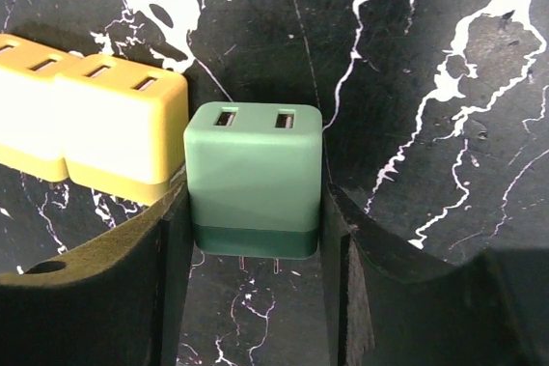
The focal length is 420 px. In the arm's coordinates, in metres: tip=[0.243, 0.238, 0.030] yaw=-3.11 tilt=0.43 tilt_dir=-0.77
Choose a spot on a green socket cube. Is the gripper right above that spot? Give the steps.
Green socket cube: pixel (252, 140)
Spot straight below the gripper: (257, 191)
Error right in the image: about 0.005 m
Error up in the image: about 0.032 m
Image right, in the arm's axes = (cos(yaw), sin(yaw)) = (cos(-3.11), sin(-3.11)) = (-1.000, -0.032)
Image up, in the arm's axes = (-sin(yaw), cos(yaw)) = (0.032, -1.000)
Move = error right * image right + error up * image up = 0.005 * (-1.000, -0.032) + 0.032 * (0.032, -1.000) = (-0.004, -0.032) m
New position = tip + move = (0.243, 0.238) + (-0.004, -0.032) = (0.239, 0.206) m
Distance to move = sqrt((-0.004)^2 + (-0.032)^2) = 0.032 m
Lined up (within 0.02 m)? 0.032 >= 0.02, so no
